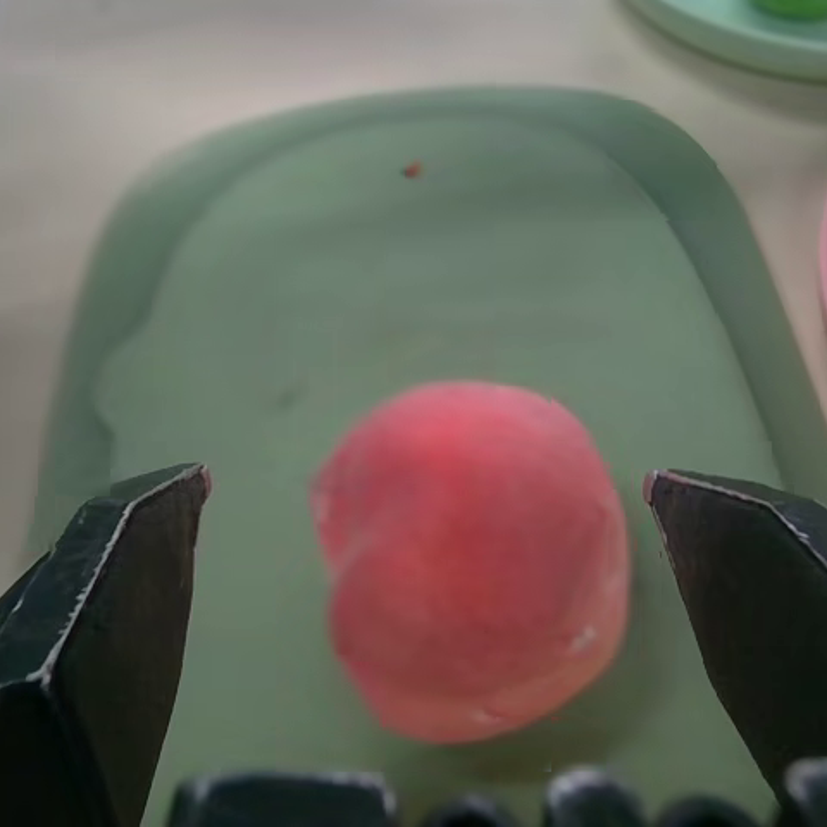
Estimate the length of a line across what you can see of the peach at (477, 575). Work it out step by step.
Physical size ~ 6.4 cm
Edge pixels: (451, 384), (499, 733)
Size in pixels = sqrt((499 - 451)**2 + (733 - 384)**2) = 352 px
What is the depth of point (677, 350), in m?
0.180
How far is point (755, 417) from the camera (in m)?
0.169
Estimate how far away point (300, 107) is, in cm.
24.2
